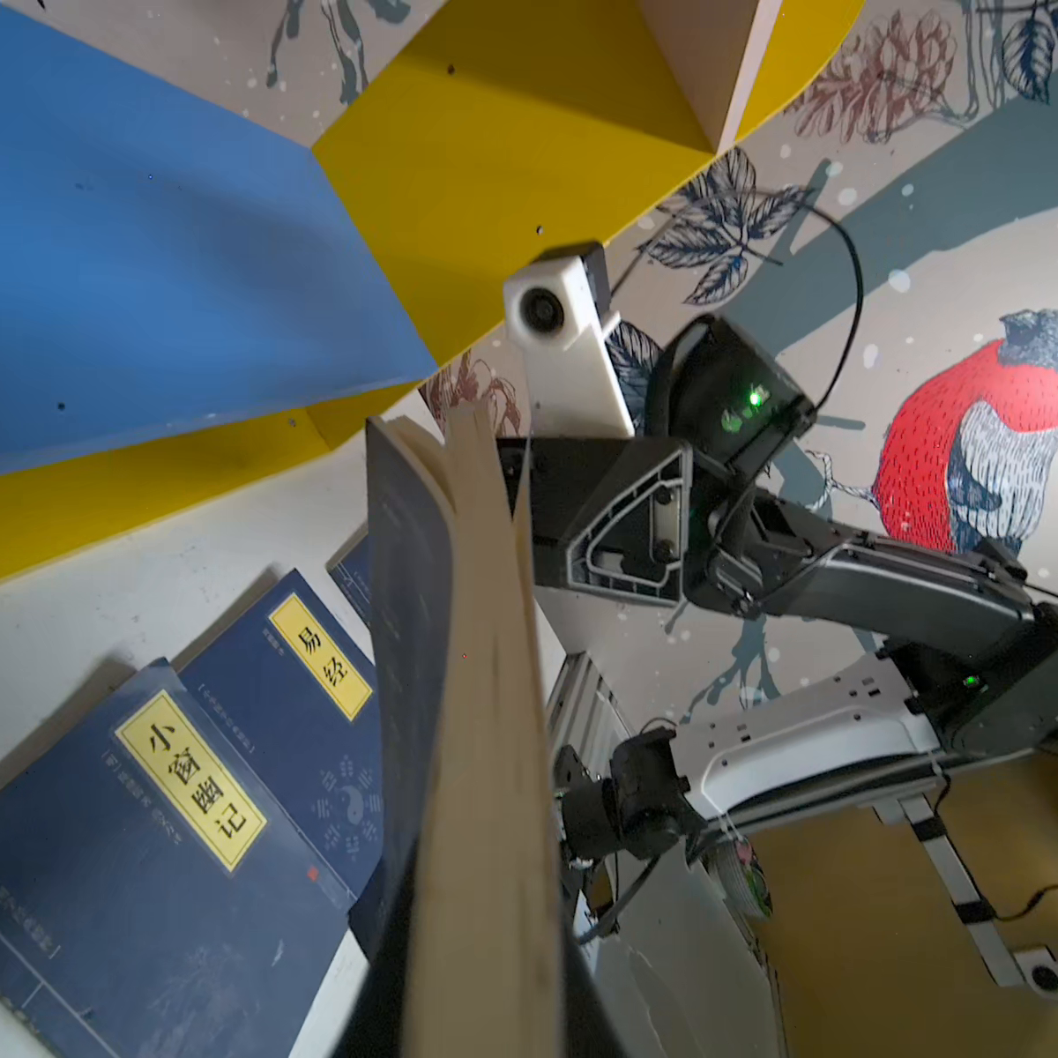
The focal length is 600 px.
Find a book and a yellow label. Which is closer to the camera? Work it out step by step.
Book: at (130, 894), depth ~ 27.3 cm
Yellow label: at (177, 758), depth ~ 31.2 cm
Compare the depths: 27.3 < 31.2
Answer: book
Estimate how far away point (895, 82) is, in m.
0.62
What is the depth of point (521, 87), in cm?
43.7
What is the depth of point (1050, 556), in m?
0.67
